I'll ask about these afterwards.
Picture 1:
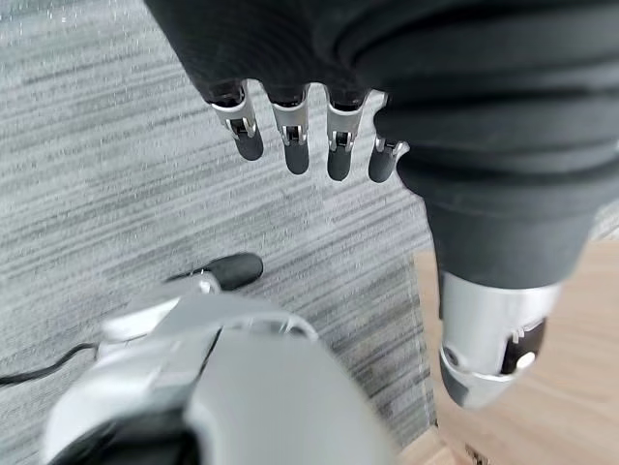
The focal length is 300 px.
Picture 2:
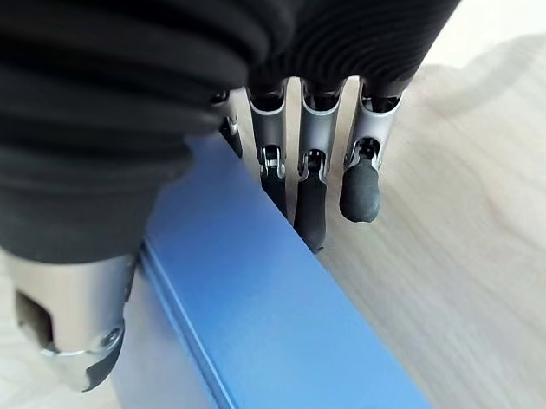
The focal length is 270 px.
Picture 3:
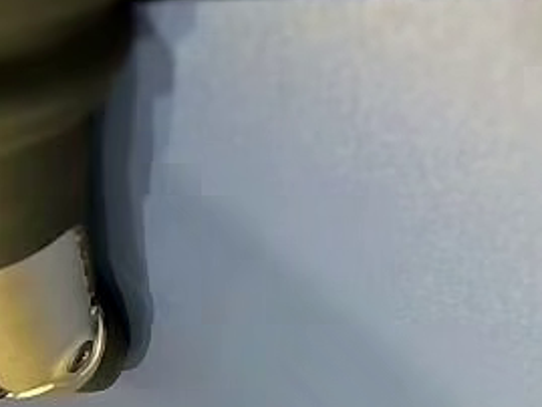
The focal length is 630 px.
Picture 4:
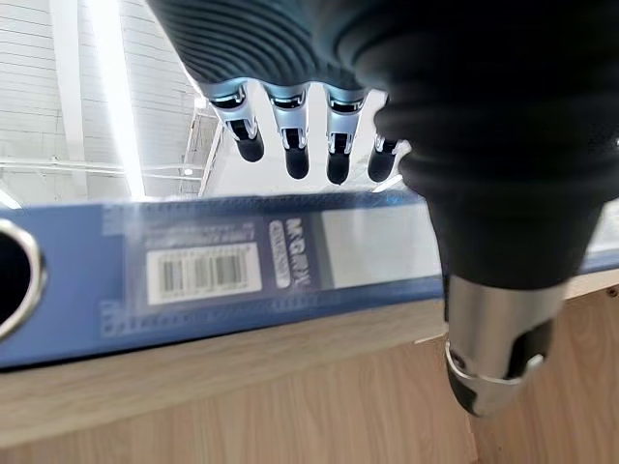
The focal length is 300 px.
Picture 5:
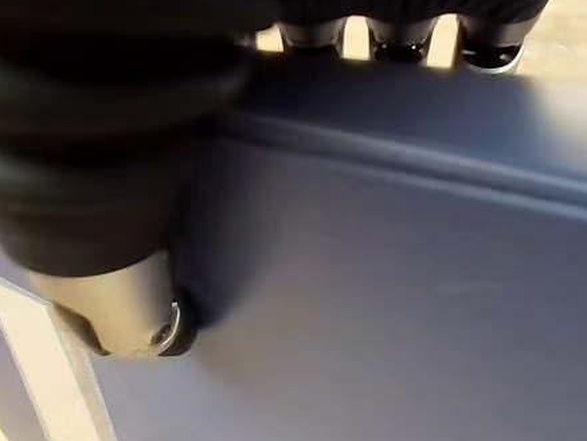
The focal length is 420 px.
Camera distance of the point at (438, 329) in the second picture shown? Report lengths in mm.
150 millimeters.
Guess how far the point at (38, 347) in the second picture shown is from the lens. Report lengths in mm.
67 millimeters.
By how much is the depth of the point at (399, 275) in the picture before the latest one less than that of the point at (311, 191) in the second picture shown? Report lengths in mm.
59 millimeters.
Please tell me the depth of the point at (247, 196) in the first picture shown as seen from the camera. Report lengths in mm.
620 millimeters.
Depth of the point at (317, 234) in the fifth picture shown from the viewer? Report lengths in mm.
75 millimeters.
